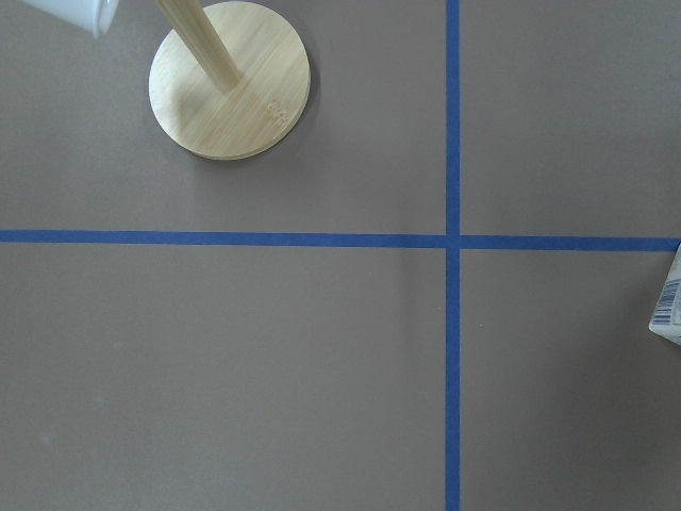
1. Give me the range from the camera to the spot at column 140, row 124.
I'd say 40.2 centimeters.
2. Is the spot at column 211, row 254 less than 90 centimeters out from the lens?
Yes.
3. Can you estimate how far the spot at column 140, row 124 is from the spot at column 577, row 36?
~34.7 centimeters
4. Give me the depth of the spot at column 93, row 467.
Approximately 37.3 centimeters.
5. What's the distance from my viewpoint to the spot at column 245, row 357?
Around 37.1 centimeters.
